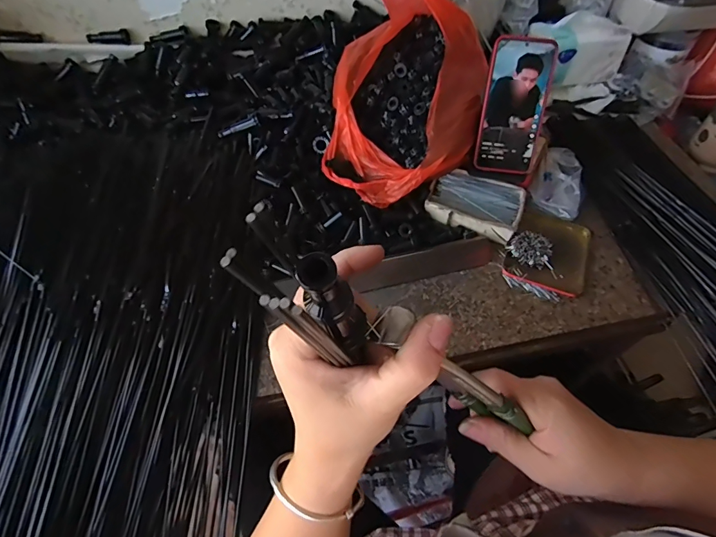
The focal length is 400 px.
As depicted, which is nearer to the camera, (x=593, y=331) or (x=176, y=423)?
(x=176, y=423)

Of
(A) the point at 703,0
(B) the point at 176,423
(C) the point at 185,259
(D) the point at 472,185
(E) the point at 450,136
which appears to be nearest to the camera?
(B) the point at 176,423

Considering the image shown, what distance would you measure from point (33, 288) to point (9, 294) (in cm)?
2.2

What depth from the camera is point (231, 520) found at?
39.3 cm

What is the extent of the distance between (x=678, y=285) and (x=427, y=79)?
427mm

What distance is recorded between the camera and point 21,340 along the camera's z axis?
40.4cm

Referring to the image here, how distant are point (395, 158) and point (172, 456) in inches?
17.40

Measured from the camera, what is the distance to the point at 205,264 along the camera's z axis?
1.569ft

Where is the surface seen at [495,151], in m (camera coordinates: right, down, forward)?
(0.189, -0.161, 0.549)

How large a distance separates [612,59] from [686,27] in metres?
0.144

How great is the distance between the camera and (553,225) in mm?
577

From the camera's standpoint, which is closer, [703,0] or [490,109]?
[490,109]

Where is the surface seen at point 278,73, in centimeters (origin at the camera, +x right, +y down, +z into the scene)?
(-13.2, -32.7, 67.0)

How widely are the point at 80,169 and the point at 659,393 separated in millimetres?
1474

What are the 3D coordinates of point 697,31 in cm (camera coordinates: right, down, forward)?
(60.3, -42.2, 71.0)

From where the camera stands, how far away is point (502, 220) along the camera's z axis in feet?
1.837

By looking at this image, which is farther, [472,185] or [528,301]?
[472,185]

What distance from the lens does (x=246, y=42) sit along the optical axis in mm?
739

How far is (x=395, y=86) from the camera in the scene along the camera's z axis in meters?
0.573

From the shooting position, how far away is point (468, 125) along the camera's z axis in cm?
53.8

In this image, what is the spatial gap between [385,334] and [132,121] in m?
0.633

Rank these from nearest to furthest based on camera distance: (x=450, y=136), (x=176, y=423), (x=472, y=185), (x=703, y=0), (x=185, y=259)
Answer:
1. (x=176, y=423)
2. (x=185, y=259)
3. (x=450, y=136)
4. (x=472, y=185)
5. (x=703, y=0)

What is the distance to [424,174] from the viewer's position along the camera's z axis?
52.6 cm
